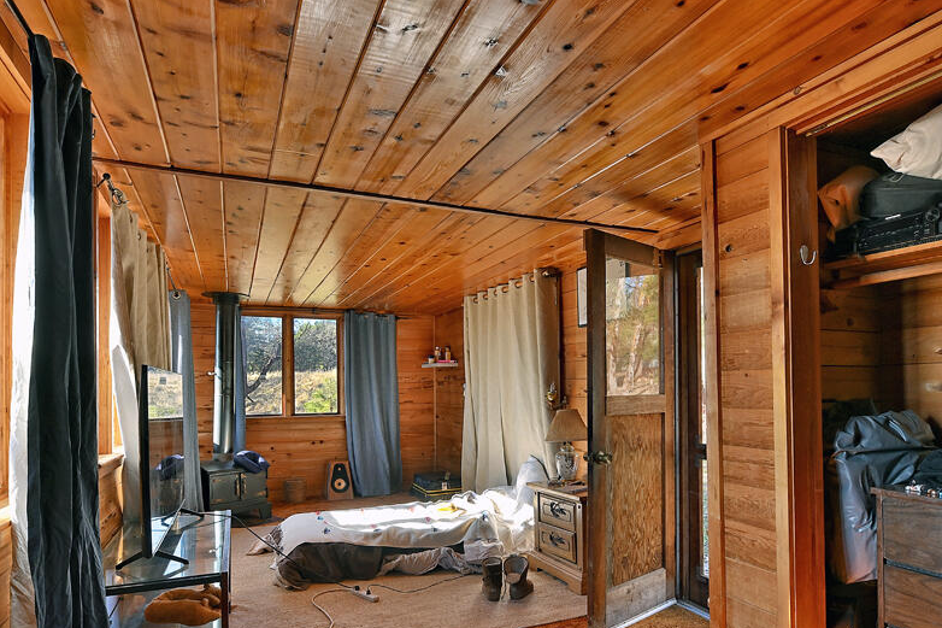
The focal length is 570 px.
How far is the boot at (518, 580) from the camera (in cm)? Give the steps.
Endpoints: (513, 554), (521, 599)
True span ≈ 28.1 cm
Apparent span = √((521 − 513)² + (599 − 554)²) = 46 px
Distance = focal length × true span ÷ apparent span = 570 × 28.1 ÷ 46 = 348.2 cm
